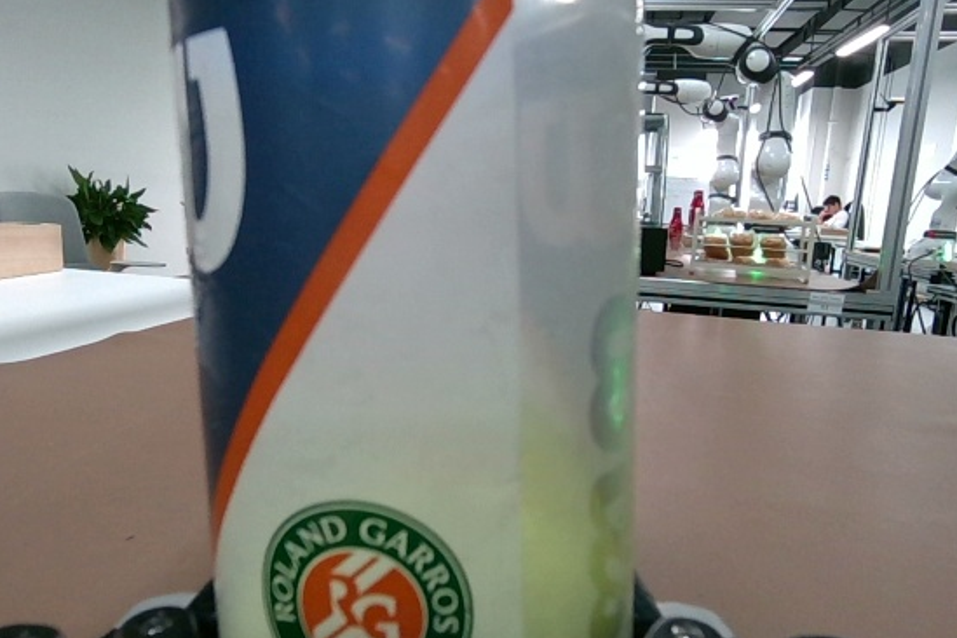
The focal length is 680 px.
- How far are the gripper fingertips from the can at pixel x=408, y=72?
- 125 millimetres.
